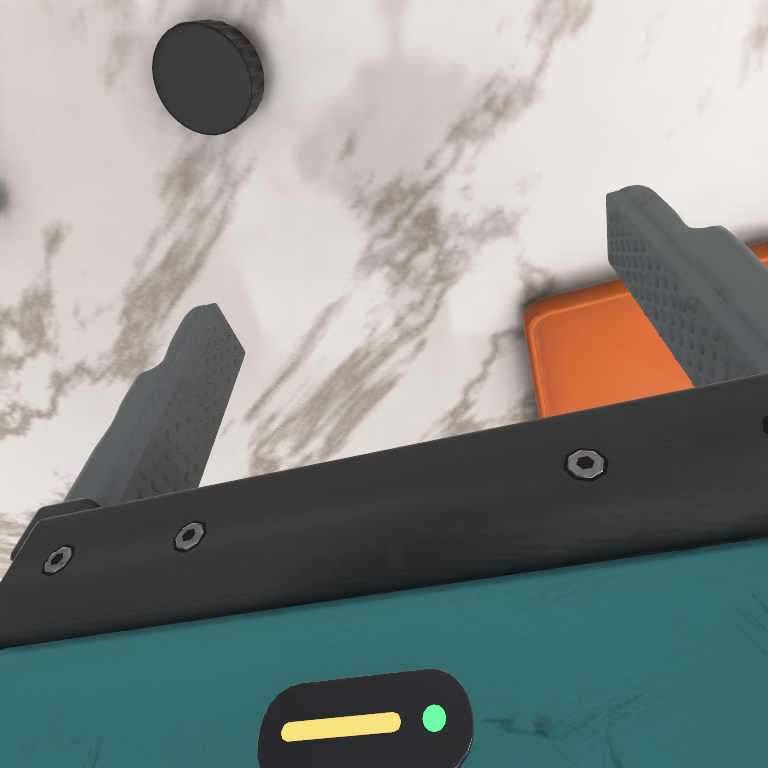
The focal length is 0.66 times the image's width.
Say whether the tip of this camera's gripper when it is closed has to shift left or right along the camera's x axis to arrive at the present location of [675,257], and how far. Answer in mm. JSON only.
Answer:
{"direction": "right", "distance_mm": 52}

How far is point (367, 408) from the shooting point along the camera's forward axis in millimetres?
310

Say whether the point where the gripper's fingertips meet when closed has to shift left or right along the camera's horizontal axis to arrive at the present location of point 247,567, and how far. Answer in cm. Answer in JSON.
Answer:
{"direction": "left", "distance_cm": 2.2}

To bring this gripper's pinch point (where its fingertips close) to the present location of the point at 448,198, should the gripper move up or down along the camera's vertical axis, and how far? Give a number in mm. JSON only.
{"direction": "up", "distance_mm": 55}

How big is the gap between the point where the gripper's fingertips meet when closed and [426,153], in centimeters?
10.4

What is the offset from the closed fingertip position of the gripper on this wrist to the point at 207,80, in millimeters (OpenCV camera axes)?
(-71, -81, 40)

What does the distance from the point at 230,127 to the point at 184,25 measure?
1.33 inches

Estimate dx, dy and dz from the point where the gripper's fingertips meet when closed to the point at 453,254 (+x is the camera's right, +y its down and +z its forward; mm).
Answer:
(28, -33, 103)

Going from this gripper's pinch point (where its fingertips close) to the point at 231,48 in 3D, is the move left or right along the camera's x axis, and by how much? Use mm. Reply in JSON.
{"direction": "left", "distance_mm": 60}

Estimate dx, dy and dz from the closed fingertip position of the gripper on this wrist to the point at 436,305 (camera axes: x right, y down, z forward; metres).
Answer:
(0.021, -0.011, 0.119)

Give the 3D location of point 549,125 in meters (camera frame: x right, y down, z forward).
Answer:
(0.070, -0.109, 0.218)

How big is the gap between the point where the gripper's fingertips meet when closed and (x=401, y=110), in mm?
107

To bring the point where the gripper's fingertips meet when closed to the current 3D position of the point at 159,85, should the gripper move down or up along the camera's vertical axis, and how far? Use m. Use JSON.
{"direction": "up", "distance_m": 0.080}

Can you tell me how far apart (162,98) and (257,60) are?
0.039 m

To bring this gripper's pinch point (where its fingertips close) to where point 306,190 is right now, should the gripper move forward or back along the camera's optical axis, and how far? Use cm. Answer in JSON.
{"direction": "forward", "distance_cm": 8.6}

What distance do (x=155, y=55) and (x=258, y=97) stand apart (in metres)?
0.038

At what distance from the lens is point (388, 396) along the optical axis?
304 millimetres

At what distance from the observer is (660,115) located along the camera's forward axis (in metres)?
0.216

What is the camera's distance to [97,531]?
74 mm

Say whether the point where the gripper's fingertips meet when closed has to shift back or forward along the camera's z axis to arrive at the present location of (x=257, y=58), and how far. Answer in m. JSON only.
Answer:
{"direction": "forward", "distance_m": 0.052}
